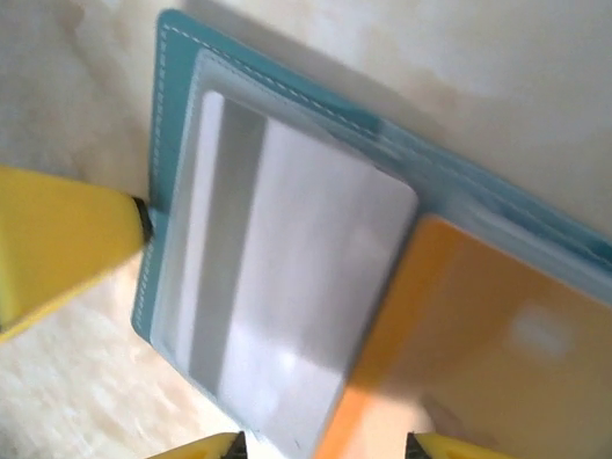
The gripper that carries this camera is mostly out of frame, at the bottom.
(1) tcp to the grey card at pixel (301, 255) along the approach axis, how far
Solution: 3.0 cm
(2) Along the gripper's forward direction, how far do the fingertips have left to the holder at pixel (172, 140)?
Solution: 5.4 cm
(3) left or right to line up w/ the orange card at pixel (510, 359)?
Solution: Right
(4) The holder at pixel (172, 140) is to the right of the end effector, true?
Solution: No
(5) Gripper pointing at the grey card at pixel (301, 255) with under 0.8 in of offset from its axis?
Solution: No
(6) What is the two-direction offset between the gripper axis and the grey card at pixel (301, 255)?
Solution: Left 0.6 cm and up 3.2 cm
